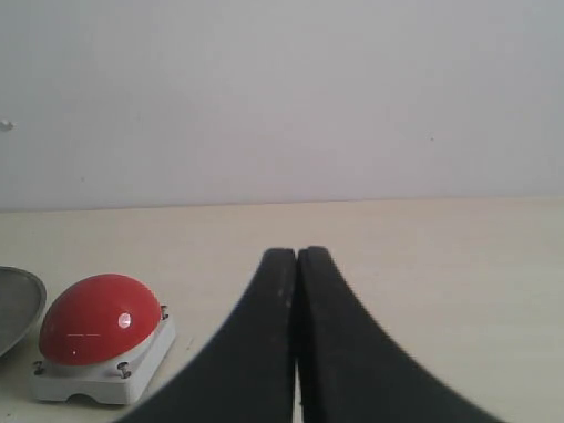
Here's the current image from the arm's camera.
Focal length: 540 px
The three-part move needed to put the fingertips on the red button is 137 mm to the left, 197 mm down and 225 mm forward.
